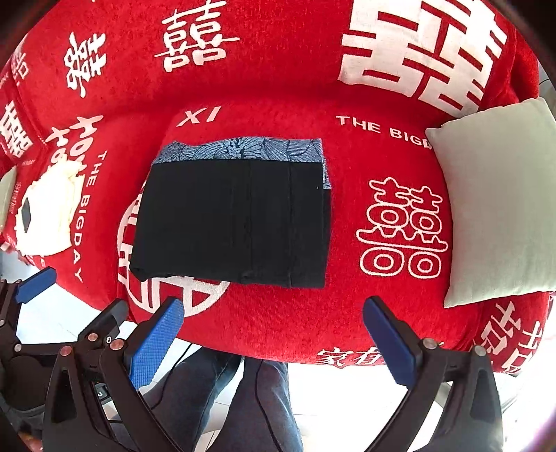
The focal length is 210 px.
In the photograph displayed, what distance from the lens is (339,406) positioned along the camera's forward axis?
2.471ft

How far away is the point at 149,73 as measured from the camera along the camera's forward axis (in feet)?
0.996

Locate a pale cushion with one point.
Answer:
(500,209)

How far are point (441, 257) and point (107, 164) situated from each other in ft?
2.490

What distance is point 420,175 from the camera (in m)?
0.331

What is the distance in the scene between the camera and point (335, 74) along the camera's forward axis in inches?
11.88

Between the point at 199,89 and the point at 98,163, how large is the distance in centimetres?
33.0

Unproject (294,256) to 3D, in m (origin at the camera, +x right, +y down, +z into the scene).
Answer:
(0.025, 0.023, 0.252)

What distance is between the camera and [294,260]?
0.251m

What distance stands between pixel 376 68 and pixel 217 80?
313mm

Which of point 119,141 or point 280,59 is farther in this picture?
point 119,141

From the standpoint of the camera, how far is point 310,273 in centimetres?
24.8

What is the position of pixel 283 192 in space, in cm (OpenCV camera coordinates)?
(1.3, -5.7, 26.6)

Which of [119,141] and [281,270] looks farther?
[119,141]

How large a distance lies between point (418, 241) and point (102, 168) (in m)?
0.711

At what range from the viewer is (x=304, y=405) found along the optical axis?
767 mm

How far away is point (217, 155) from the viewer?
0.918ft

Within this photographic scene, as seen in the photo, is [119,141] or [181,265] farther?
[119,141]
